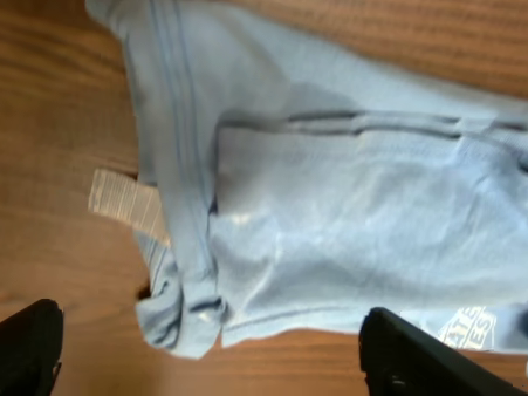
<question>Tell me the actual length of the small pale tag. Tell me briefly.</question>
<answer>Looks like 40 millimeters.</answer>
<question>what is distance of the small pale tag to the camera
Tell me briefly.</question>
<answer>Maybe 198 millimeters.</answer>
